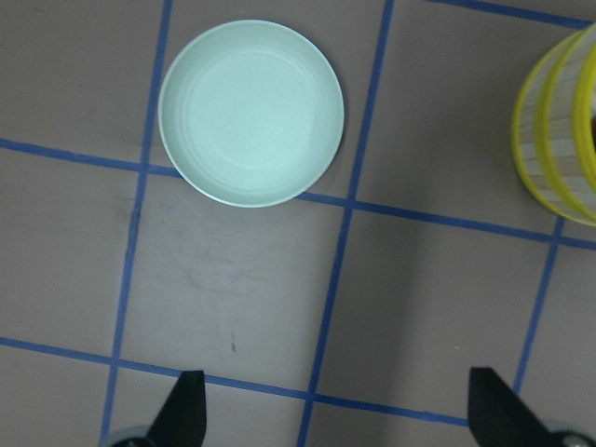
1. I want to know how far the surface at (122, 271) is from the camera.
roughly 51.2 centimetres
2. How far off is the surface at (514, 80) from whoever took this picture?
roughly 48.0 centimetres
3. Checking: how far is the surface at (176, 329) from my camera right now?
roughly 51.8 centimetres
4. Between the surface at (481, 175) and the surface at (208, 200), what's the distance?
roughly 31.6 centimetres
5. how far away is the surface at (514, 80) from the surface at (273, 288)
roughly 36.1 centimetres
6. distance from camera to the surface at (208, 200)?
roughly 50.1 centimetres
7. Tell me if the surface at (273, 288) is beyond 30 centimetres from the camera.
yes
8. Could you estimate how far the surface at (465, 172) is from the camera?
roughly 49.2 centimetres
